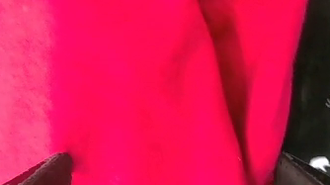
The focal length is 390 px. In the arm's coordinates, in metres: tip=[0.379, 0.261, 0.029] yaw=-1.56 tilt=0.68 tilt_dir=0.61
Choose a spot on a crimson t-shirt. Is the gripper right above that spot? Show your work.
Crimson t-shirt: at (51, 68)
Spot straight below the gripper: (170, 163)
Offset right in the image ≈ -0.041 m
Offset up in the image ≈ 0.036 m
Image right, in the arm's axes = (cos(yaw), sin(yaw)) = (cos(-1.56), sin(-1.56)) = (0.011, -1.000)
Image up, in the arm's axes = (-sin(yaw), cos(yaw)) = (1.000, 0.011)
Move = offset right × image right + offset up × image up = -0.041 × (0.011, -1.000) + 0.036 × (1.000, 0.011) = (0.036, 0.041) m
Target = tip + move = (0.379, 0.261) + (0.036, 0.041) = (0.415, 0.302) m
Distance to move = √(0.036² + 0.041²) = 0.055 m
Lined up (within 0.02 m)? 0.055 ≥ 0.02, so no
